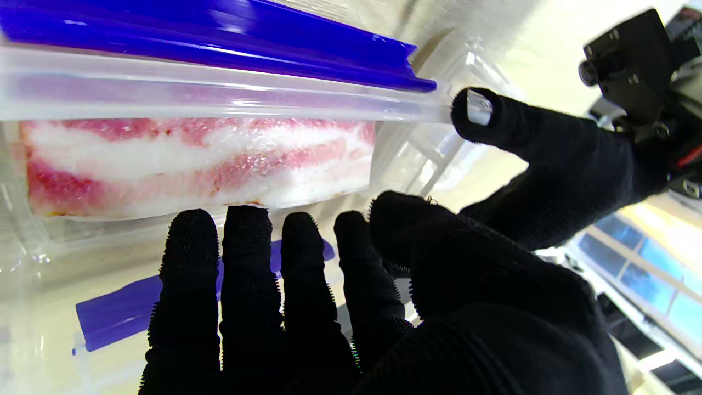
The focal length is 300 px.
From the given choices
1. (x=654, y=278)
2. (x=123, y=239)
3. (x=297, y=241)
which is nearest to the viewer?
(x=297, y=241)

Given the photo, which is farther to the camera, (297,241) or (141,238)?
(141,238)

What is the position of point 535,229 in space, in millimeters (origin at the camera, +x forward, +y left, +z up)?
(147, -96, -15)

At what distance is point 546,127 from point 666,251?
1897mm

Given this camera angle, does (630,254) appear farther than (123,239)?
Yes

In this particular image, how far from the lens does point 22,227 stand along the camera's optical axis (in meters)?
0.127

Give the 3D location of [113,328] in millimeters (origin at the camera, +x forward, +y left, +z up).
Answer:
(141, 108, -62)

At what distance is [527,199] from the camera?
147 mm

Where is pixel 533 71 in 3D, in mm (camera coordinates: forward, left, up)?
(324, -210, 140)

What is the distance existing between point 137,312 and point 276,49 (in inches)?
5.64

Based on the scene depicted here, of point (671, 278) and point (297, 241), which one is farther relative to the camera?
point (671, 278)

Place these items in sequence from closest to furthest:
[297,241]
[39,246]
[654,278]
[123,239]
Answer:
[297,241]
[39,246]
[123,239]
[654,278]

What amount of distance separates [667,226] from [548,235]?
2.102 m

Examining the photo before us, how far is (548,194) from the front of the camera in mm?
142

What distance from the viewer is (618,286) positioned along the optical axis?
111.6 cm

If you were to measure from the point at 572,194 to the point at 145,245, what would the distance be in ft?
0.748

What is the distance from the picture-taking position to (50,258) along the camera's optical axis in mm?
146

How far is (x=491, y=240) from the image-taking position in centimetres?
6.3

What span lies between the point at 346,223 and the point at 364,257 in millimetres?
16

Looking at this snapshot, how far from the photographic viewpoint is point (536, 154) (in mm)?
131

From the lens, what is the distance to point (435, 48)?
0.671 ft

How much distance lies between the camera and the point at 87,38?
0.066 m

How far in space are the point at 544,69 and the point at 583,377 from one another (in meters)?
0.395
